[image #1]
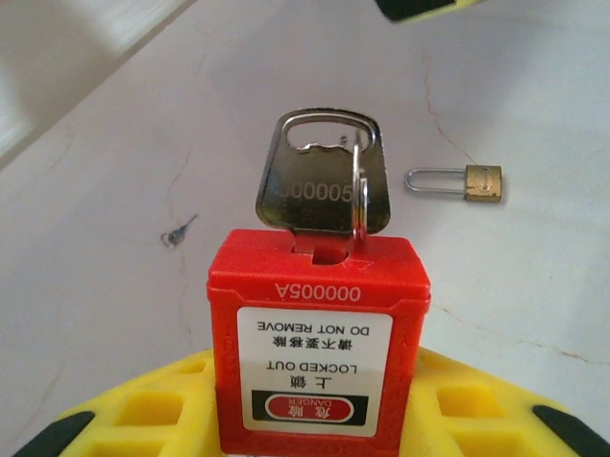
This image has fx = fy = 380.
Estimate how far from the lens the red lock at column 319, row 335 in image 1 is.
6.7 cm
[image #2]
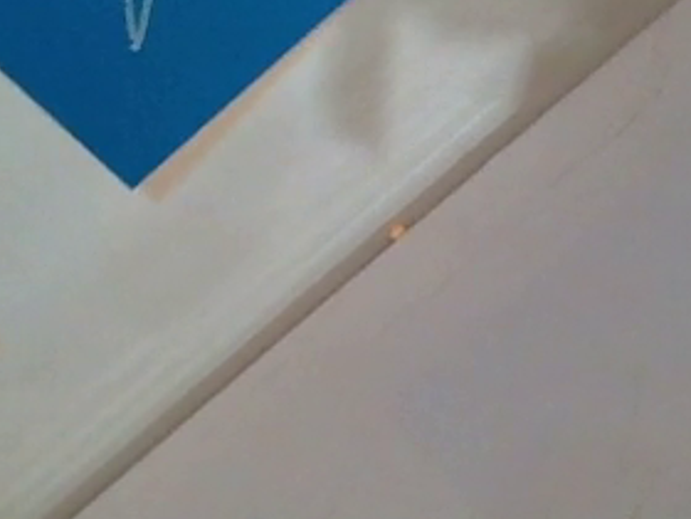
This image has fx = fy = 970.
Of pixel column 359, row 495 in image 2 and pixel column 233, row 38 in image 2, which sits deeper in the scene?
Pixel column 233, row 38 in image 2
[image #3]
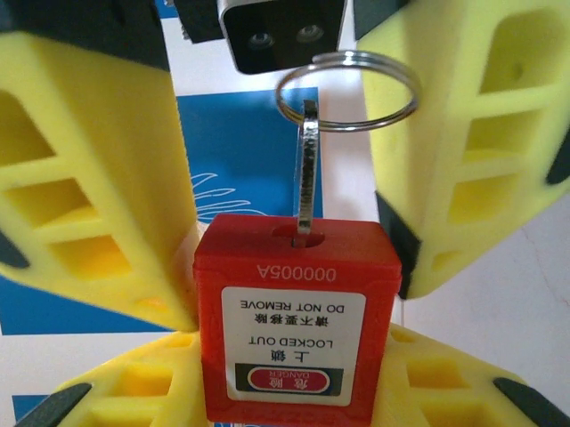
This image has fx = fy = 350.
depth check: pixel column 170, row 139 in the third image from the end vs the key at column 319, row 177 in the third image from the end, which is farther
Pixel column 170, row 139 in the third image from the end
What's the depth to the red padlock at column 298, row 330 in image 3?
6.8 cm
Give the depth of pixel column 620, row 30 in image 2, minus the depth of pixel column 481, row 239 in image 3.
55.7 cm
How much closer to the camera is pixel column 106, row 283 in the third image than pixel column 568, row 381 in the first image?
15.9 cm
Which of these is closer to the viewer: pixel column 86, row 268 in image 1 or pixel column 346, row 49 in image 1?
Pixel column 86, row 268 in image 1
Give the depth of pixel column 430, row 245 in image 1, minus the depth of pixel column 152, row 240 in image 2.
-32.8 cm
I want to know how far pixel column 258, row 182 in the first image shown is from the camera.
35.2 cm
